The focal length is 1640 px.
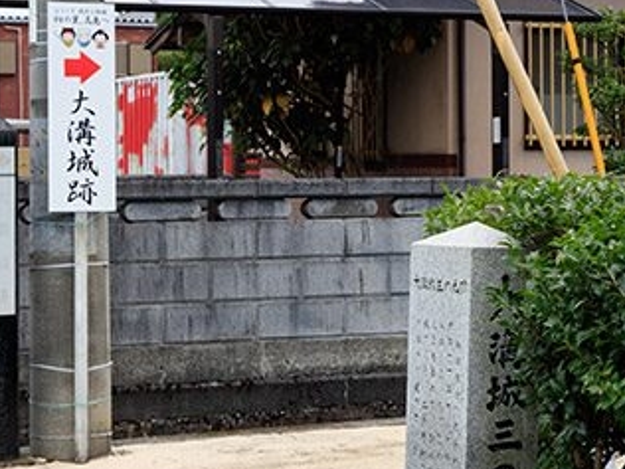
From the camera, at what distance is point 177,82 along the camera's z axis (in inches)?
675

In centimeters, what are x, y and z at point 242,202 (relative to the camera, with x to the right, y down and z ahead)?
(-50, -23, 1187)

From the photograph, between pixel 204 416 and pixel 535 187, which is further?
pixel 204 416

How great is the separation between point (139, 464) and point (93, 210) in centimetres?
158

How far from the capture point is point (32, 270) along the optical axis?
10.2 metres

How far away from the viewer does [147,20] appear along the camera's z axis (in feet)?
107

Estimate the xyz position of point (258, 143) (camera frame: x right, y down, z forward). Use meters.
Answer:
(-0.53, -0.90, 16.24)

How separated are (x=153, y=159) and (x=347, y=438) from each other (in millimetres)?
9863

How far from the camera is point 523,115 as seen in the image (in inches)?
592

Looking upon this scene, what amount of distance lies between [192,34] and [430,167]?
3670 mm

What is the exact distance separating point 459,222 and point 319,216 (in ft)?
19.0

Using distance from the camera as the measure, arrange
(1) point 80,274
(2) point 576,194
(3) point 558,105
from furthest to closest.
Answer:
1. (3) point 558,105
2. (1) point 80,274
3. (2) point 576,194

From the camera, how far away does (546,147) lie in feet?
36.3

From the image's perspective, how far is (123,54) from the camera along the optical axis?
2676 cm

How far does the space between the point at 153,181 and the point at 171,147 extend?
823 centimetres

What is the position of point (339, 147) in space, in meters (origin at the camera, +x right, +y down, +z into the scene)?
(0.26, -0.84, 15.95)

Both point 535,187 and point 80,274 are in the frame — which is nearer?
point 535,187

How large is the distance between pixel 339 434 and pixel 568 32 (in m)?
3.96

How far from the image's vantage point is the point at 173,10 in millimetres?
12103

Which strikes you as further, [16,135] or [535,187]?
[16,135]

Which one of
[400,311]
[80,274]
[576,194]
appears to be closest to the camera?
[576,194]

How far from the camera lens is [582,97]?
13.2 m

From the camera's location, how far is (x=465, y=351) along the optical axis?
19.2 feet
